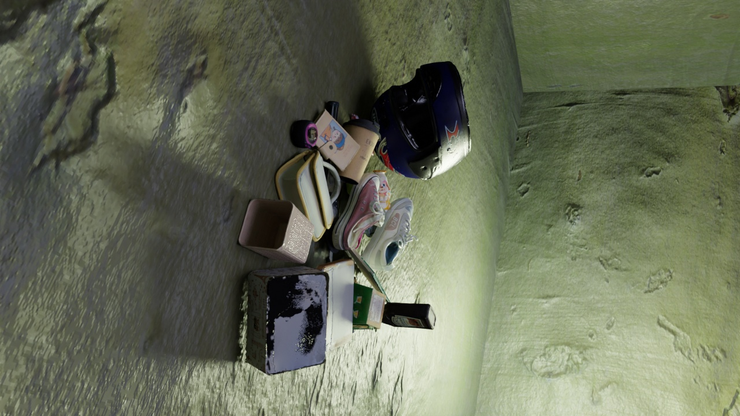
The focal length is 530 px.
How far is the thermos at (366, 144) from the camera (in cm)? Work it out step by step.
Opposite edges: (361, 118), (356, 183)
Physical size across the view ≈ 15.0 cm
Apparent size = √((361 − 356)² + (183 − 118)²) = 65 px
Depth = focal length × physical size ÷ apparent size = 530 × 15.0 ÷ 65 = 122.3 cm
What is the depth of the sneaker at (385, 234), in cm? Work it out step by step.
Opposite edges: (412, 202), (371, 269)
Physical size across the view ≈ 20.5 cm
Apparent size = √((412 − 371)² + (269 − 202)²) = 79 px
Depth = focal length × physical size ÷ apparent size = 530 × 20.5 ÷ 79 = 137.5 cm
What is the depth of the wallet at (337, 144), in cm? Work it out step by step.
Opposite edges: (314, 122), (352, 159)
Physical size across the view ≈ 11.3 cm
Apparent size = √((352 − 314)² + (159 − 122)²) = 53 px
Depth = focal length × physical size ÷ apparent size = 530 × 11.3 ÷ 53 = 113.0 cm
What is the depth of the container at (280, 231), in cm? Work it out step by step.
Opposite edges: (243, 221), (312, 239)
Physical size across the view ≈ 12.8 cm
Apparent size = √((312 − 243)² + (239 − 221)²) = 71 px
Depth = focal length × physical size ÷ apparent size = 530 × 12.8 ÷ 71 = 95.5 cm
